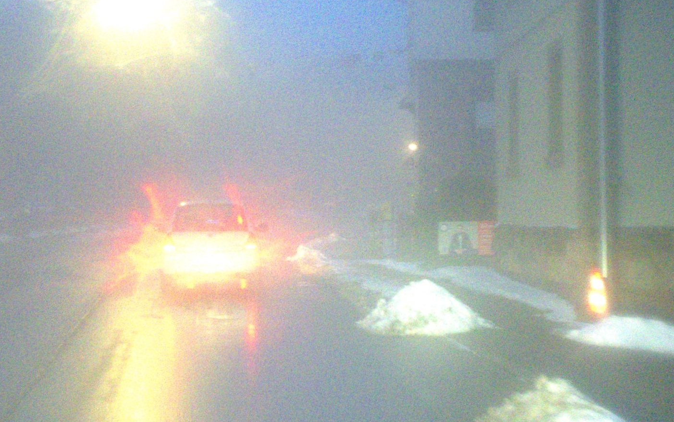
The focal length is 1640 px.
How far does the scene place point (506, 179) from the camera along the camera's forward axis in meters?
29.4

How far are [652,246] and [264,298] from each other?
7296 millimetres

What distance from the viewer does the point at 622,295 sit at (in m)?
17.4

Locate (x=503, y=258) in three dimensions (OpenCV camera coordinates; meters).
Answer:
(2.89, 0.82, 28.54)

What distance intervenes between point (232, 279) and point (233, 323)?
66cm

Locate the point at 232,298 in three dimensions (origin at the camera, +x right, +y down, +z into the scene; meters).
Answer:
(-1.58, 1.31, 24.81)

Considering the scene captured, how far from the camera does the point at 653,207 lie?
63.8 ft

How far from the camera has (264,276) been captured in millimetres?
24864

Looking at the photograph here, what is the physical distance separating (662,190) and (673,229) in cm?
47

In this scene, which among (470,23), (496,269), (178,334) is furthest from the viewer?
(470,23)

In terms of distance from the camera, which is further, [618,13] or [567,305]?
[618,13]

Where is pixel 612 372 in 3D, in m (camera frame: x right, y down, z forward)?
(2.33, 1.35, 13.92)

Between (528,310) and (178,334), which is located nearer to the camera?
(528,310)

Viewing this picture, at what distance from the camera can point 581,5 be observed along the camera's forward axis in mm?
20802

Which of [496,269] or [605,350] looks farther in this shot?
[496,269]

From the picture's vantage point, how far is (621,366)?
14280 mm

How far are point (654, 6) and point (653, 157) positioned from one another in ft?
5.80

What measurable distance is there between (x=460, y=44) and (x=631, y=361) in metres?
27.4

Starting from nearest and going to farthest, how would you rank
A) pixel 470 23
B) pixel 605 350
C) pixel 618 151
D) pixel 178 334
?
pixel 605 350 → pixel 618 151 → pixel 178 334 → pixel 470 23

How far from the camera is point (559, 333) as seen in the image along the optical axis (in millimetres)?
17657

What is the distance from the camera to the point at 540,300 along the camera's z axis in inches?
819

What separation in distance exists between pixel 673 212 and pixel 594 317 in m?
2.59

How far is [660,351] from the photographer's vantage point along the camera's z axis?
17.0 meters
